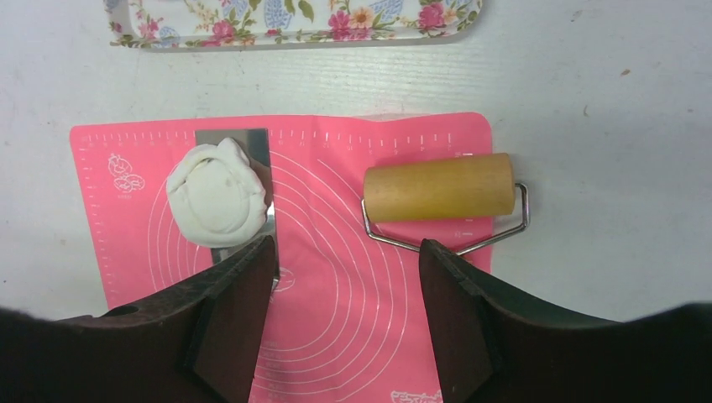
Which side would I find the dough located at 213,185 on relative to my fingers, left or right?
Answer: left
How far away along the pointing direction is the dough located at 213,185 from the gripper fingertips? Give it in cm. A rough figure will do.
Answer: 13 cm
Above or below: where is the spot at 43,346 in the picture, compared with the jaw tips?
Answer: below
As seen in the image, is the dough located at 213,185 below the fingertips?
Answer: no
